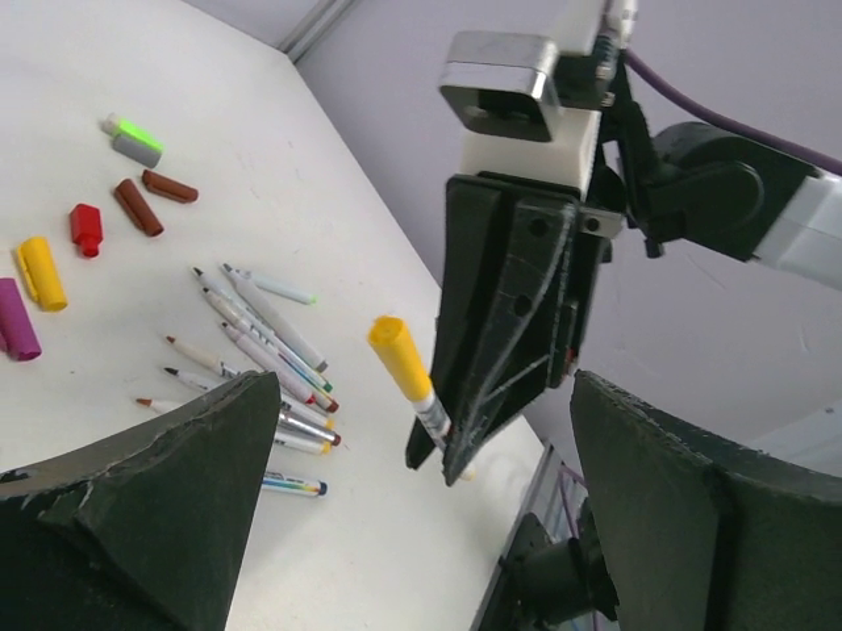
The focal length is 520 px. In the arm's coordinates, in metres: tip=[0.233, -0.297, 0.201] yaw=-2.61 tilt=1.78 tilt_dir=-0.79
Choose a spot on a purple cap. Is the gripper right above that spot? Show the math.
Purple cap: pixel (19, 341)
Where the gripper would land: (96, 604)
Offset right in the image ≈ -0.096 m
Offset up in the image ≈ 0.078 m
Image right, in the arm's axes = (cos(yaw), sin(yaw)) = (cos(-2.61), sin(-2.61)) = (-0.862, -0.507)
Image up, in the arm's axes = (-sin(yaw), cos(yaw)) = (0.507, -0.862)
Move = offset right × image right + offset up × image up = -0.096 × (-0.862, -0.507) + 0.078 × (0.507, -0.862) = (0.122, -0.019) m
New position = tip + move = (0.233, -0.297) + (0.122, -0.019) = (0.355, -0.316) m
Distance to move = √(0.122² + (-0.019)²) = 0.123 m
Lined up (within 0.02 m)? 0.123 ≥ 0.02, so no
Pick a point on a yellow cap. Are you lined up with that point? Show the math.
Yellow cap: pixel (36, 263)
Where the gripper would land: (96, 604)
Offset right in the image ≈ -0.119 m
Offset up in the image ≈ 0.123 m
Image right, in the arm's axes = (cos(yaw), sin(yaw)) = (cos(-2.61), sin(-2.61)) = (-0.862, -0.507)
Image up, in the arm's axes = (-sin(yaw), cos(yaw)) = (0.507, -0.862)
Move = offset right × image right + offset up × image up = -0.119 × (-0.862, -0.507) + 0.123 × (0.507, -0.862) = (0.165, -0.046) m
New position = tip + move = (0.233, -0.297) + (0.165, -0.046) = (0.398, -0.343) m
Distance to move = √(0.165² + (-0.046)²) = 0.171 m
Lined up (within 0.02 m)? 0.171 ≥ 0.02, so no
